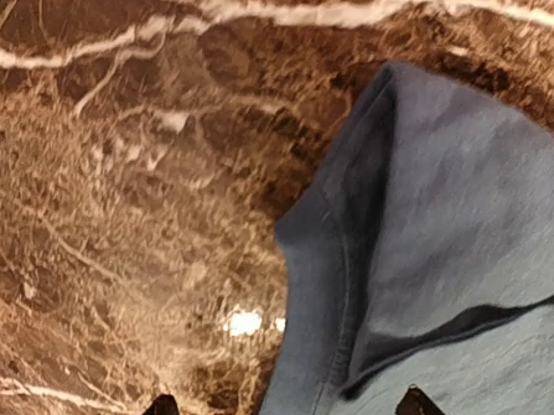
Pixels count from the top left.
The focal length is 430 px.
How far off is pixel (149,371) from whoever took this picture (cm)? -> Approximately 16.5 centimeters.
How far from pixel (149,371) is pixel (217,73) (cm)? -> Around 12.2 centimeters.
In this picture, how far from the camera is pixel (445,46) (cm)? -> About 11.7 centimeters.
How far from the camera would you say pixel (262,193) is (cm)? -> Somewhere near 13.8 centimeters.
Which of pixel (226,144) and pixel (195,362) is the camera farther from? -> I'd go with pixel (195,362).
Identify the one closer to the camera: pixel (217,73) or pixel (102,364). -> Pixel (217,73) is in front.
